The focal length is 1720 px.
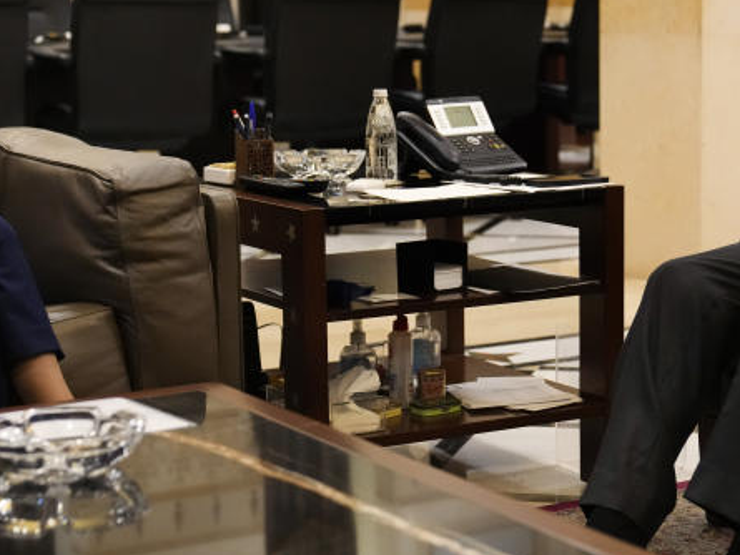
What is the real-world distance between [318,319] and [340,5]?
3.23m

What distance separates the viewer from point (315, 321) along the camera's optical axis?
3.11 meters

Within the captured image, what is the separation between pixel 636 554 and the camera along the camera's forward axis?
169 cm

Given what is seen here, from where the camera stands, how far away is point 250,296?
11.0ft

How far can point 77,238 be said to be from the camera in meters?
3.20

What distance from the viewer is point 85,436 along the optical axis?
207 cm

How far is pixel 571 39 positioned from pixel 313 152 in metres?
3.66

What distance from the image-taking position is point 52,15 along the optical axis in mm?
7528

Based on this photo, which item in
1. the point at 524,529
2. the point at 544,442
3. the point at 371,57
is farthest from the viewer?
the point at 371,57

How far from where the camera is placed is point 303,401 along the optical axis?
3144 mm

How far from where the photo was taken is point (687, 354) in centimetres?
271

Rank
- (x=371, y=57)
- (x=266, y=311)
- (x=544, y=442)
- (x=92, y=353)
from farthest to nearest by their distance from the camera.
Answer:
(x=371, y=57) → (x=266, y=311) → (x=544, y=442) → (x=92, y=353)

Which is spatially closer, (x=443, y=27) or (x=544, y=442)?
(x=544, y=442)

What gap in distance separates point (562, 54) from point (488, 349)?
295 centimetres

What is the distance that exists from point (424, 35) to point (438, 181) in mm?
3195

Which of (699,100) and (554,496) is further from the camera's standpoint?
(699,100)

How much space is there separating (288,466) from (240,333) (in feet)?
3.79

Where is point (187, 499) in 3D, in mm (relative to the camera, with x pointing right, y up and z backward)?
(-208, -252, -1976)

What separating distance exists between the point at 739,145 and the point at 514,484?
7.52 ft

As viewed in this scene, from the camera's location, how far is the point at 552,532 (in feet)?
5.85

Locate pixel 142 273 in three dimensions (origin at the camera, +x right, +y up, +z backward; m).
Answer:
(-0.41, 0.01, -3.12)

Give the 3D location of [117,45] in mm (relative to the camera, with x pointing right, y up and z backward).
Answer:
(-870, 800, -5983)
